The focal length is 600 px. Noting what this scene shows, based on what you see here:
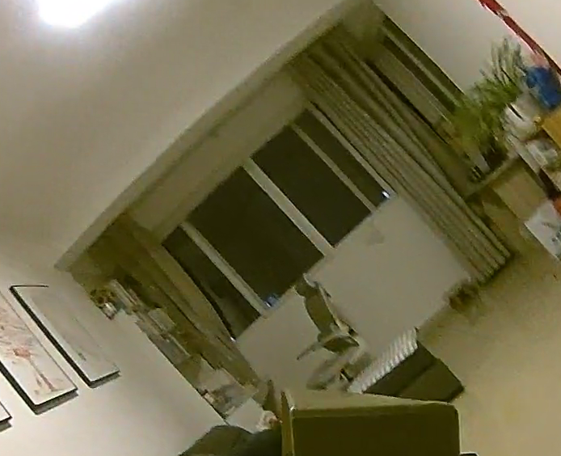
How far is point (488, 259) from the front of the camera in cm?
464.9

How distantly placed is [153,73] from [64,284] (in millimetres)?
1422

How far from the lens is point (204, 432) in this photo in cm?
357.4

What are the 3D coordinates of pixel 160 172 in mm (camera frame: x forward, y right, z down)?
(4172, -839, -397)

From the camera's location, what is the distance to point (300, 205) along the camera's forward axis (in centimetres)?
509.7

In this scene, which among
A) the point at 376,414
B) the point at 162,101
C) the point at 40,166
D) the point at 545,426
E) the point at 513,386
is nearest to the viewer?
the point at 376,414

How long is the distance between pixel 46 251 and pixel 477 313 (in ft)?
9.86

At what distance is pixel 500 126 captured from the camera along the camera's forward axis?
136.71 inches

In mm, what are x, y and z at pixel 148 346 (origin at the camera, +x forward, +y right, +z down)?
(4019, -914, 778)

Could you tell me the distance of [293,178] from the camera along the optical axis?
5144 mm

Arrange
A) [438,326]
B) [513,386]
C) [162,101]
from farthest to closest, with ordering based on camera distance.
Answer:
[438,326] > [162,101] > [513,386]

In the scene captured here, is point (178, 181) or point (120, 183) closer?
point (120, 183)

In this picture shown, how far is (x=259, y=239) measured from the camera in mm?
5087

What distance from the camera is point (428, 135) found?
16.113 feet

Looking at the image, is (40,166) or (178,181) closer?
(40,166)

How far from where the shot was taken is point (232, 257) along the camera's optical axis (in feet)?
16.66

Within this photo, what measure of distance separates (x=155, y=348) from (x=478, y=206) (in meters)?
2.73

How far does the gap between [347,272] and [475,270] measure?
1.04m

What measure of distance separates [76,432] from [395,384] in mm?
1653

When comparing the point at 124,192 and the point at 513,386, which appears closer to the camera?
the point at 513,386

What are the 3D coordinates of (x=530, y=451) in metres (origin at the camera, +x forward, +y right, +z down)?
(1.929, 0.887, 0.791)

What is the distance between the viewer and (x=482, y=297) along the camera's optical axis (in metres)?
4.36

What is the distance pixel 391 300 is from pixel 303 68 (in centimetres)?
207.7
